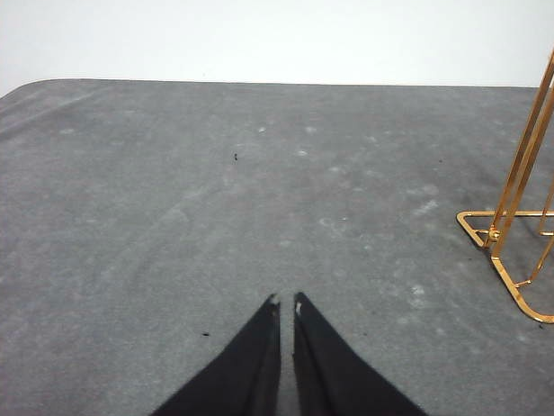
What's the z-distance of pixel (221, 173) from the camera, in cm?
43.5 centimeters
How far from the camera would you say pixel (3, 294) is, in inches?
11.2 inches
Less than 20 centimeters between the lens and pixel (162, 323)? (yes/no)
no
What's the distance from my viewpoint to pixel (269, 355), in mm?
93 millimeters
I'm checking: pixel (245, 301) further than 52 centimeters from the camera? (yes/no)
no
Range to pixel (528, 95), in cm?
68.1 centimeters
